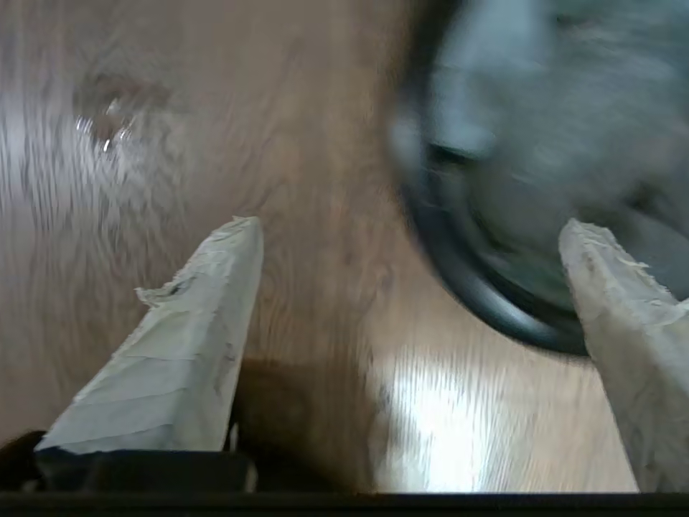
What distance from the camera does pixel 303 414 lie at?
0.599 m

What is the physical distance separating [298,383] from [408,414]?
143mm

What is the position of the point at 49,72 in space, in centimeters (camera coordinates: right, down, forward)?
(-33.0, -21.0, 54.3)

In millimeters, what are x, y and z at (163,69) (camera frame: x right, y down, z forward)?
(-197, -208, 524)

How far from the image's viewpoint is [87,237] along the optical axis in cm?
58.4

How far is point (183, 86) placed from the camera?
0.525 metres

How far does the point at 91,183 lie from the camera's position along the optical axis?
56.7 centimetres

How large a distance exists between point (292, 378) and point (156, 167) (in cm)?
30.1

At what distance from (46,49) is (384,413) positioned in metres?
0.576

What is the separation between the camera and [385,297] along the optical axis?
54.7cm

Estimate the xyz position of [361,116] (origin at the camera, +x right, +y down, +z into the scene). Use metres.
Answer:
(0.019, -0.154, 0.505)

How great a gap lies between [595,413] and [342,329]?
0.327 m

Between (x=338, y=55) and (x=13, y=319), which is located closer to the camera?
(x=338, y=55)

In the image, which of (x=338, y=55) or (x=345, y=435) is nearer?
(x=338, y=55)

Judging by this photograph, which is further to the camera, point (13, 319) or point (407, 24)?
point (13, 319)

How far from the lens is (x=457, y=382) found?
1.838ft

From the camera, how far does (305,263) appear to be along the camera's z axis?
551mm

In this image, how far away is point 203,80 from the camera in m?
0.520

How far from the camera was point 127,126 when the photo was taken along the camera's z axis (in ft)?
1.786

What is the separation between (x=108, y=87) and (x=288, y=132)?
211mm

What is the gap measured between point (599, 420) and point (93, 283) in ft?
2.130
